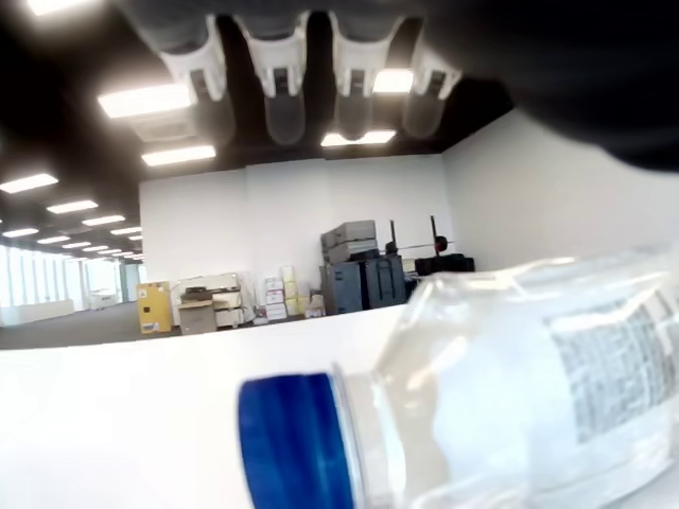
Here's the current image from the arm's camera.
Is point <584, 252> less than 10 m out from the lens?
yep
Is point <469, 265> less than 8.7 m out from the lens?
yep
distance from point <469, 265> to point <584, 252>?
roughly 2.364 m
